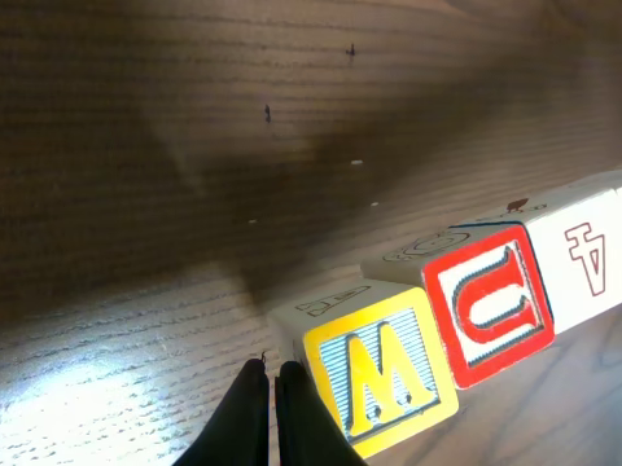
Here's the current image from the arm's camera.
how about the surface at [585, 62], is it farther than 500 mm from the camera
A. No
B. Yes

A

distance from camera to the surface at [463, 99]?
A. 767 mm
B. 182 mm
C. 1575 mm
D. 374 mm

B

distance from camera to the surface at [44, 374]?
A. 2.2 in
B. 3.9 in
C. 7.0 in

B

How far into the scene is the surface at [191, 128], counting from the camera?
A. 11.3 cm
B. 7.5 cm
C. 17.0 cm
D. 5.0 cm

A

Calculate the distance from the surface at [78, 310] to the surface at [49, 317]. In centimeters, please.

0.7 cm

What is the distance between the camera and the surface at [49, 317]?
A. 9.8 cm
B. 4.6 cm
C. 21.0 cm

A

